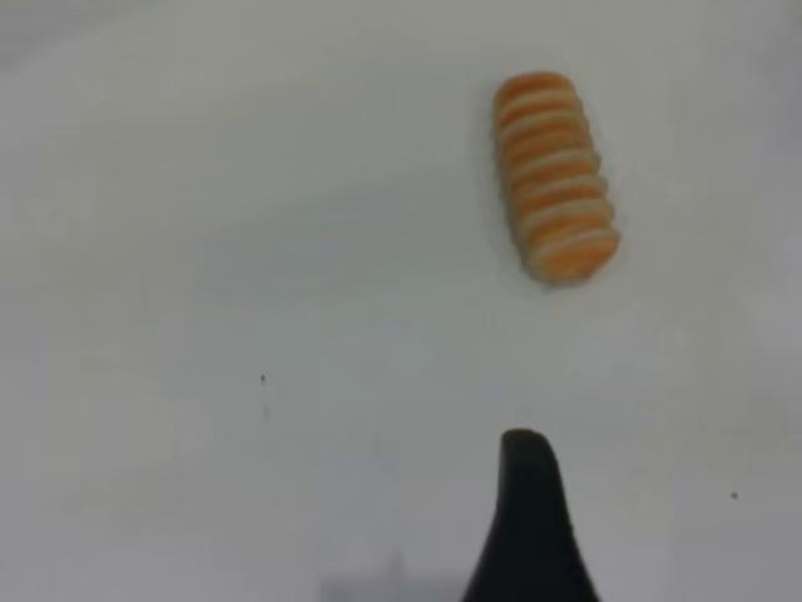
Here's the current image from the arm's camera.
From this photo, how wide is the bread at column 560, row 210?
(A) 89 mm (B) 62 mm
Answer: B
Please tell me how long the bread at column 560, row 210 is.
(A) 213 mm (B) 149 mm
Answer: B
